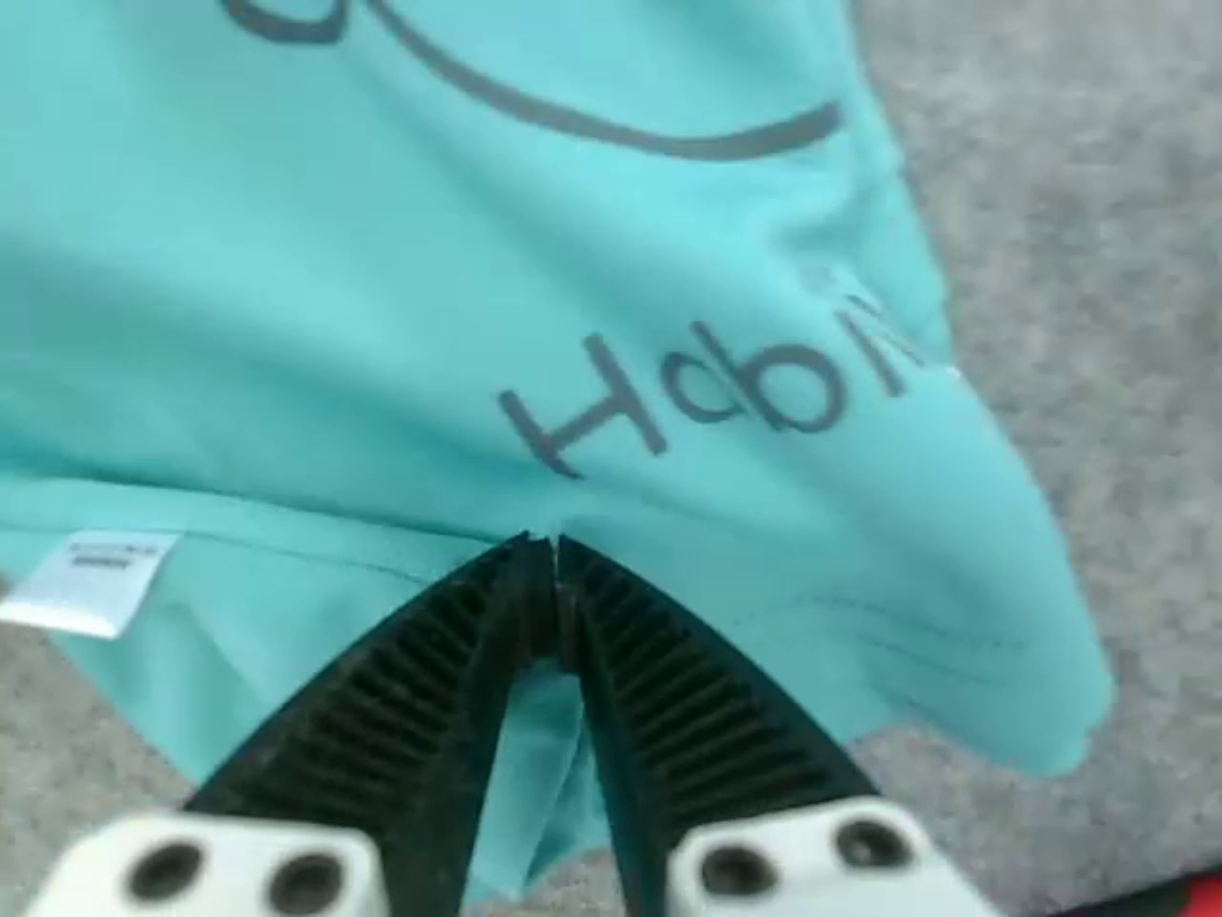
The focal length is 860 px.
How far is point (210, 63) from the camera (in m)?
0.11
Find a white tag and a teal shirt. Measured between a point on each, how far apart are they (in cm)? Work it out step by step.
White tag: at (90, 587), depth ≈ 12.9 cm
Teal shirt: at (384, 287), depth ≈ 12.5 cm
Gap across the image ≈ 6.2 cm
Depth gap = 12.9 - 12.5 = 0.4 cm
Distance = √(gap across the image² + depth gap²) = √(6.2² + 0.4²) = 6.2 cm
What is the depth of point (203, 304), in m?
0.12
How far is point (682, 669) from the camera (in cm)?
10.2
